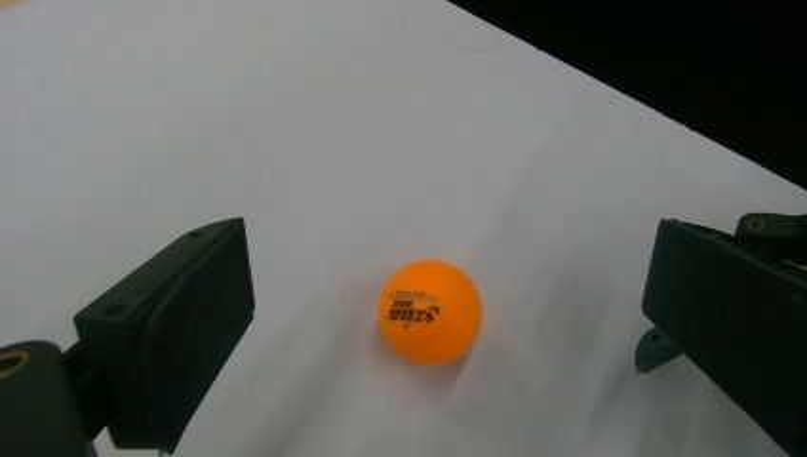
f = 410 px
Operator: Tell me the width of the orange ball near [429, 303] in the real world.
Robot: 3.7 cm
